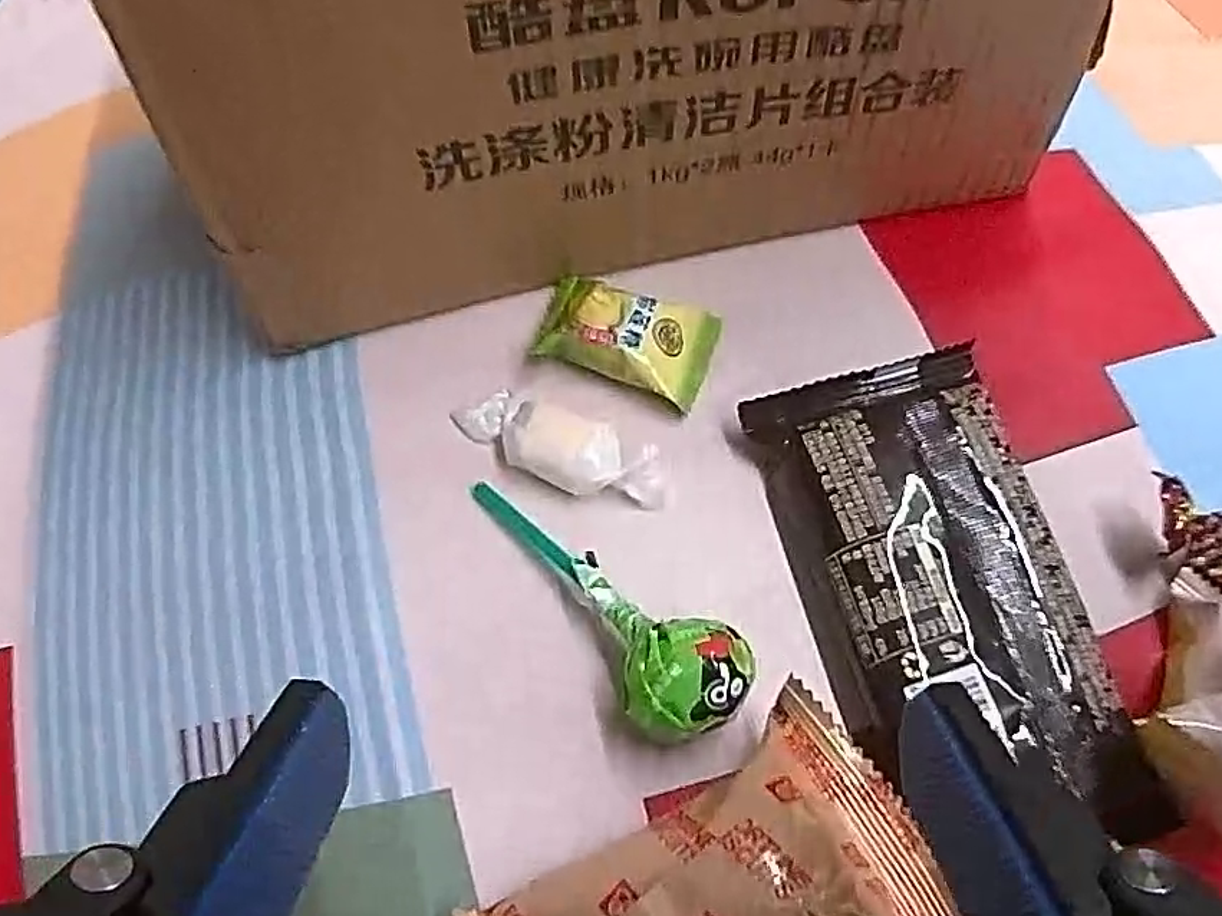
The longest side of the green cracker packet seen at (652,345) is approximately forty-three millimetres.
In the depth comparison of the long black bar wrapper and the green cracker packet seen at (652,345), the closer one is the long black bar wrapper.
